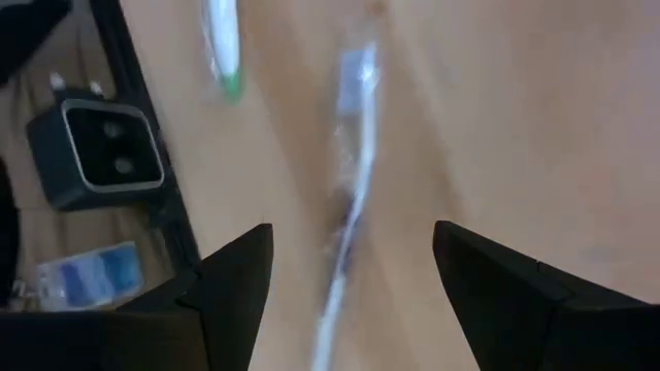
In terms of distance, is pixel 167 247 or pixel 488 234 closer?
pixel 488 234

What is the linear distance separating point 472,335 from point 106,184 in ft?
0.518

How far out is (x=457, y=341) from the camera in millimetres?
162

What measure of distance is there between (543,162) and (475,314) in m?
0.090

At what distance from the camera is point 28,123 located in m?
0.147

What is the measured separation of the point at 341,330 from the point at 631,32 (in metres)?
0.180

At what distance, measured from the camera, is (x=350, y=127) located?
0.161 m

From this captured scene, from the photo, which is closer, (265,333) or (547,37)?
(547,37)

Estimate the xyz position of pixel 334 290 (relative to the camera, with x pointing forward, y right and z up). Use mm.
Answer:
(172, 4, -55)

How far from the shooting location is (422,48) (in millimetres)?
149

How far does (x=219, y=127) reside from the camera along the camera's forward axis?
0.181 meters

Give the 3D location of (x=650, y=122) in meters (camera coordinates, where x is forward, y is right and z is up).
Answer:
(0.131, 0.127, 0.024)

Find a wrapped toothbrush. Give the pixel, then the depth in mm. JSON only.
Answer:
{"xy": [349, 196], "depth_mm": 164}

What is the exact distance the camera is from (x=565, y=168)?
140mm

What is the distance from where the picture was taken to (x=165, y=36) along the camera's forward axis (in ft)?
0.607

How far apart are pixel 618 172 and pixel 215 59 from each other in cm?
19.3

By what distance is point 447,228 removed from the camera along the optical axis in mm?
100
